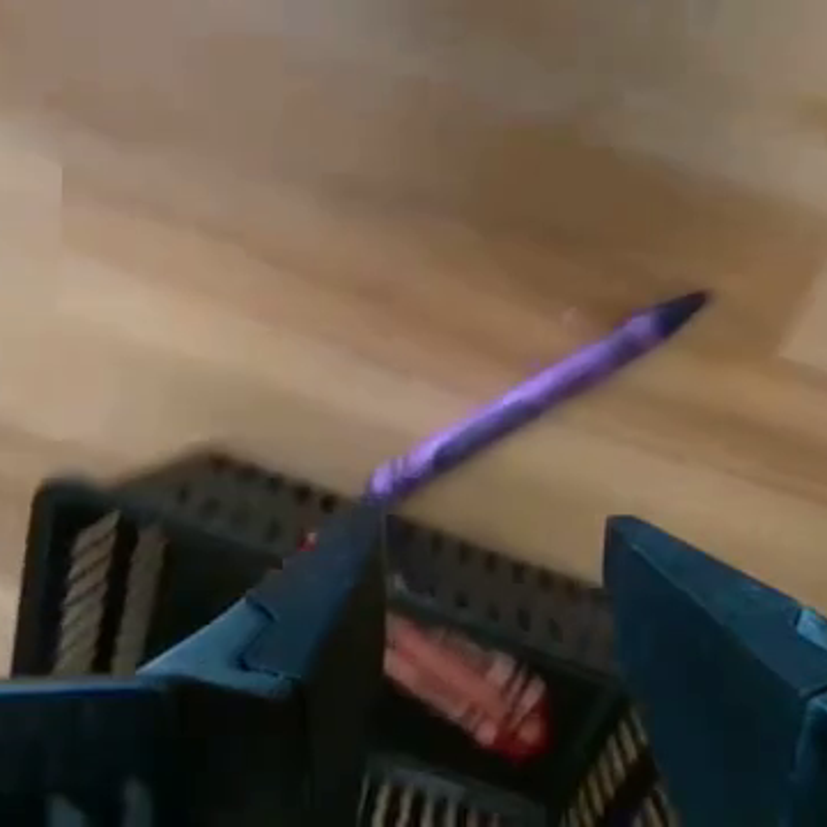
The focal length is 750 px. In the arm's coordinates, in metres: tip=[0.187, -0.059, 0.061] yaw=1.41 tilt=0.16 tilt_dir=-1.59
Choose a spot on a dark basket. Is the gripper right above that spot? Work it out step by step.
Dark basket: at (228, 508)
Going straight down, the gripper lands at: (537, 377)
Offset right in the image ≈ -0.061 m
Offset up in the image ≈ -0.017 m
Image right, in the arm's axes = (cos(yaw), sin(yaw)) = (cos(1.41), sin(1.41)) = (0.160, 0.987)
Image up, in the arm's axes = (-sin(yaw), cos(yaw)) = (-0.987, 0.160)
Move = offset right × image right + offset up × image up = -0.061 × (0.160, 0.987) + (-0.017) × (-0.987, 0.160) = (0.007, -0.063) m
Target = tip + move = (0.187, -0.059) + (0.007, -0.063) = (0.194, -0.122) m
Distance to move = √(0.007² + (-0.063)²) = 0.063 m
Lined up (within 0.02 m)? 0.063 ≥ 0.02, so no
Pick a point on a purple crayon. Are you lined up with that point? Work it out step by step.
Purple crayon: at (651, 325)
Going straight down, the gripper lands at: (537, 377)
Offset right in the image ≈ 0.025 m
Offset up in the image ≈ 0.014 m
Image right, in the arm's axes = (cos(yaw), sin(yaw)) = (cos(1.41), sin(1.41)) = (0.160, 0.987)
Image up, in the arm's axes = (-sin(yaw), cos(yaw)) = (-0.987, 0.160)
Move = offset right × image right + offset up × image up = 0.025 × (0.160, 0.987) + 0.014 × (-0.987, 0.160) = (-0.010, 0.027) m
Target = tip + move = (0.187, -0.059) + (-0.010, 0.027) = (0.177, -0.032) m
Distance to move = √((-0.010)² + 0.027²) = 0.029 m
Lined up (within 0.02 m)? 0.029 ≥ 0.02, so no
